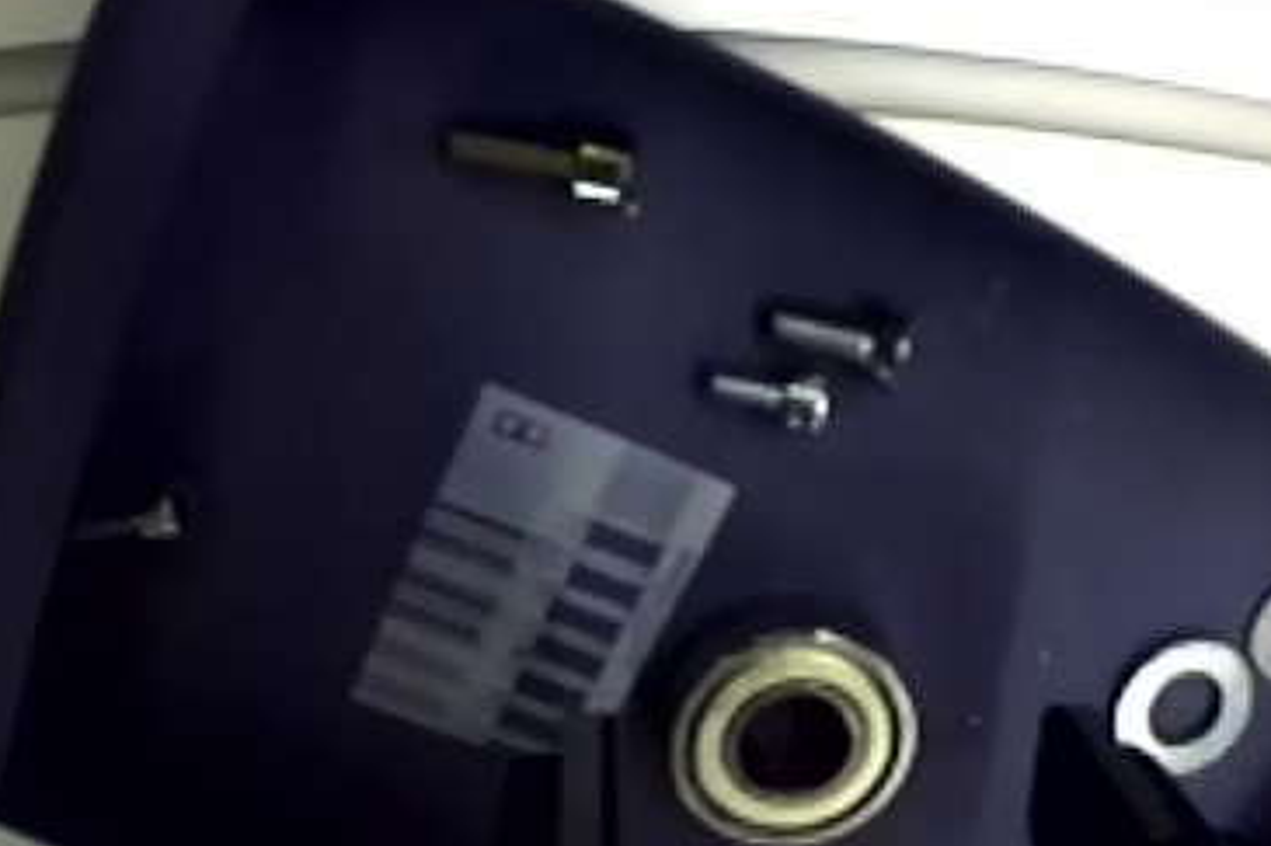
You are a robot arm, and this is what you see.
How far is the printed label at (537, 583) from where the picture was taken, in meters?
0.181 meters
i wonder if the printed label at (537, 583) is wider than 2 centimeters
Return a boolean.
true
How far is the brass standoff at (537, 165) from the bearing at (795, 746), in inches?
3.4 inches
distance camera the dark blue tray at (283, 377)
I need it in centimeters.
16.7 centimeters
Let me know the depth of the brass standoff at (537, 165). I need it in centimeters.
15.0 centimeters
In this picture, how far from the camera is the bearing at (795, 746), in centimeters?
18.5 centimeters
